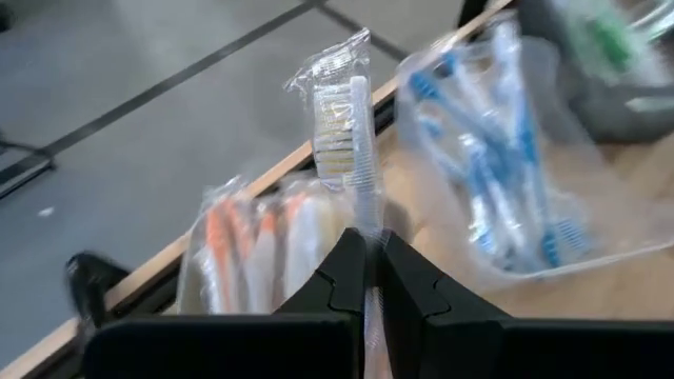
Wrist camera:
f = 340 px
A string stretched from the orange-handled brushes seen at column 257, row 250 to pixel column 268, row 121 would measure 1.361 m.
The camera sees the orange-handled brushes seen at column 257, row 250 at a depth of 0.186 m.
Measured from the camera, pixel column 300, row 245 is 0.186 m away.
